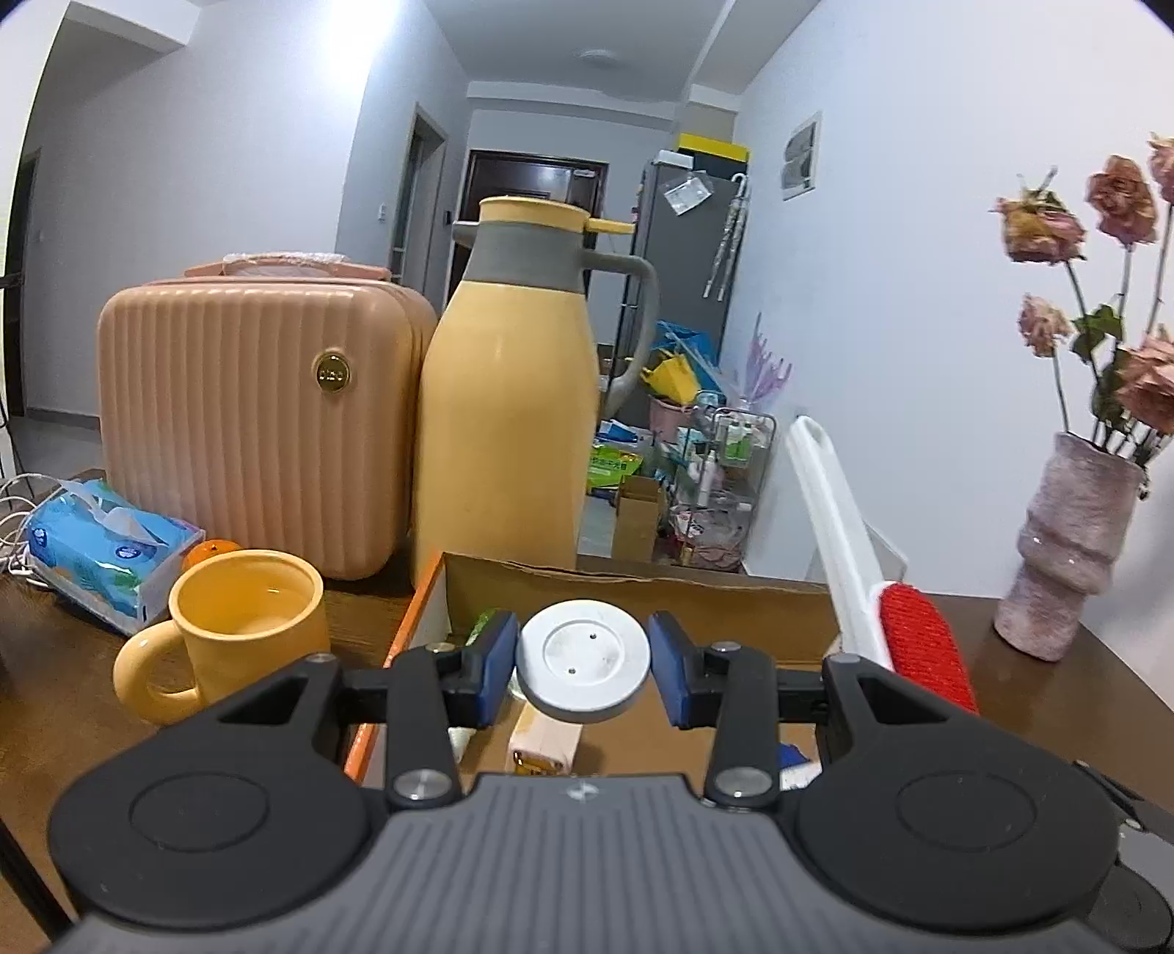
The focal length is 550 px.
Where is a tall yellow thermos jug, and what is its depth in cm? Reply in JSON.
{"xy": [511, 369], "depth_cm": 36.1}
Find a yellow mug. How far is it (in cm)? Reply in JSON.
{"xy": [246, 610], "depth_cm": 30.0}
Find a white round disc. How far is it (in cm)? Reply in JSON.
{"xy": [585, 657], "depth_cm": 14.2}
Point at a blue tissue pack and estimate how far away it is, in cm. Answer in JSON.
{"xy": [124, 561], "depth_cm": 27.5}
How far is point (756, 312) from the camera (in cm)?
230.5
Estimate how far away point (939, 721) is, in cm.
7.0
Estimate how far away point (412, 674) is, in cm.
9.0
